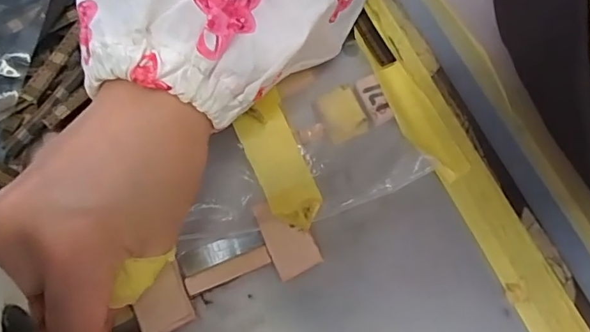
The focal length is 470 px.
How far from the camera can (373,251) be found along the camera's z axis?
0.732ft

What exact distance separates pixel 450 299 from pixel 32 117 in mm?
219

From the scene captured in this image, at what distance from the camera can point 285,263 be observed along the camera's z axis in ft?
0.70

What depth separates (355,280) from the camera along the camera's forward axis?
217mm

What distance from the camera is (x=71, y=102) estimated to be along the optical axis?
0.760ft

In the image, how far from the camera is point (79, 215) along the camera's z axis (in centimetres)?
15.0

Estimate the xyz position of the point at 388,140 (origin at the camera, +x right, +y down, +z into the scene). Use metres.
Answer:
(0.048, -0.013, 0.237)

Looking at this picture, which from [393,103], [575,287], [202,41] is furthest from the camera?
[393,103]

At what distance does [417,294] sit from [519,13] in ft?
0.47

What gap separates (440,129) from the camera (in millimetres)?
238

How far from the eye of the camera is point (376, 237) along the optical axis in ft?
0.74

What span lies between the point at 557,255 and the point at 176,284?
0.17m

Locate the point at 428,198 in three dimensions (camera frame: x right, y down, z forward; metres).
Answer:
(0.067, 0.016, 0.233)

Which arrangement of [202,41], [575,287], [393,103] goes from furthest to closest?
[393,103]
[575,287]
[202,41]

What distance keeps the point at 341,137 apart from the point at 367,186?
0.093ft

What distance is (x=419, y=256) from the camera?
8.76 inches

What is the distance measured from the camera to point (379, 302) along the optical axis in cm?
21.2

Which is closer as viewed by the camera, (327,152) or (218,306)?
(218,306)

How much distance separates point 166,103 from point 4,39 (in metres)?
0.12

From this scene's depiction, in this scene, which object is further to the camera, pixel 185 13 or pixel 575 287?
pixel 575 287

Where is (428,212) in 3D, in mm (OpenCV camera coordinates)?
(66, 23, 231)

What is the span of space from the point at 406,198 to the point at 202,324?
113mm

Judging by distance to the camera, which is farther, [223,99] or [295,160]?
[295,160]
